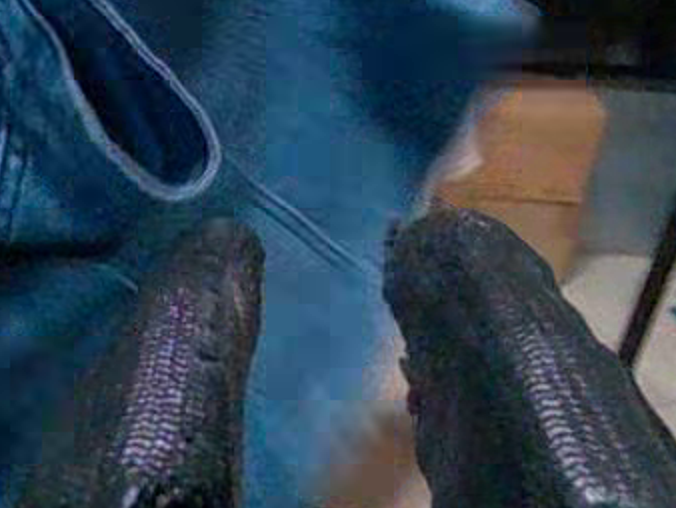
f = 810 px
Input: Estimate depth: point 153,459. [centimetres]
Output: 6.2 centimetres
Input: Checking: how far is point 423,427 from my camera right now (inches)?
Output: 3.5 inches
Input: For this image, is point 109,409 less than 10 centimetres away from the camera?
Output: yep
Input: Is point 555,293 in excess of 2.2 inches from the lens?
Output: yep
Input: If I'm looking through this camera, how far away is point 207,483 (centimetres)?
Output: 6.2 centimetres
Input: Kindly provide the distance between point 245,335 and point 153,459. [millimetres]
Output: 17 millimetres
